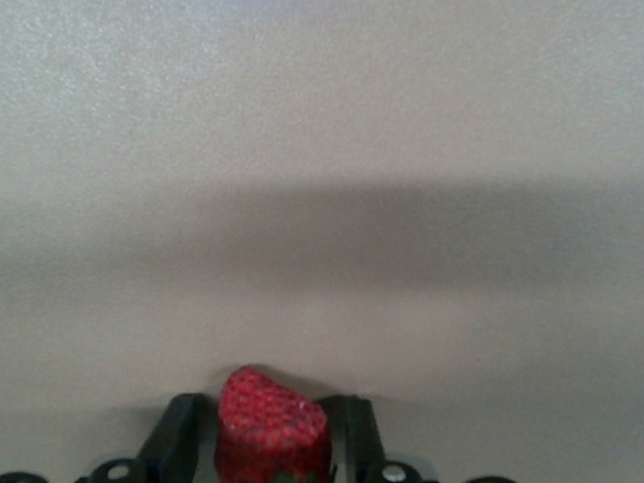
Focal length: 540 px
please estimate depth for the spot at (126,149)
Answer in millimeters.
roughly 141 millimeters
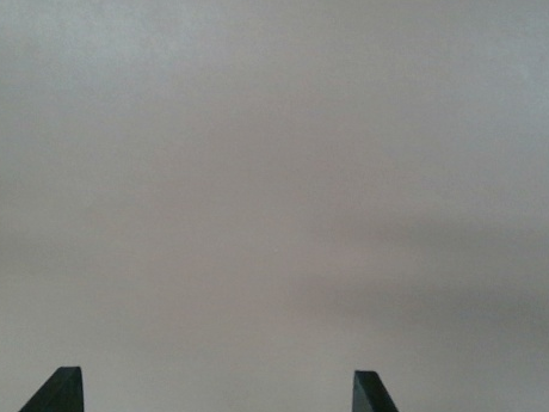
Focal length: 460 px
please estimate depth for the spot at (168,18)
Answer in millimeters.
roughly 510 millimeters
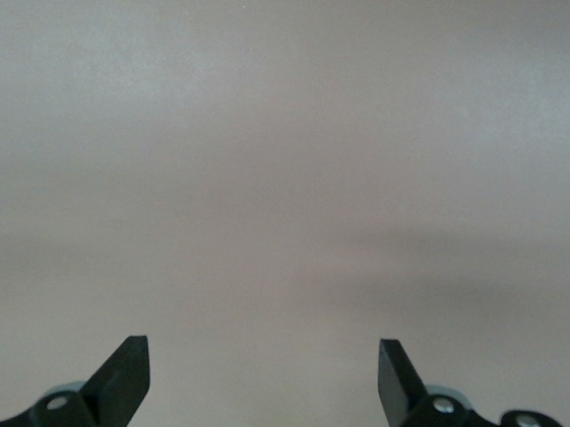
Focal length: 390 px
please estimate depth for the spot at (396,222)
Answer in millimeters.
roughly 577 millimeters
